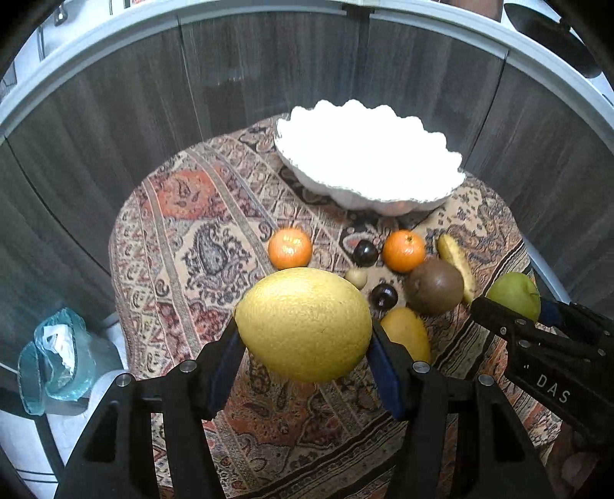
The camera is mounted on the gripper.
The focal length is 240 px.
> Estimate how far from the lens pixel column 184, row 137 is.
about 40.7 centimetres
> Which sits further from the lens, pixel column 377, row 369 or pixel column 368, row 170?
pixel column 368, row 170
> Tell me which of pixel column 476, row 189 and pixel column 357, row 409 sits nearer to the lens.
pixel column 357, row 409
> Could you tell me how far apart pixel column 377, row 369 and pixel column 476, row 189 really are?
about 43.0 centimetres
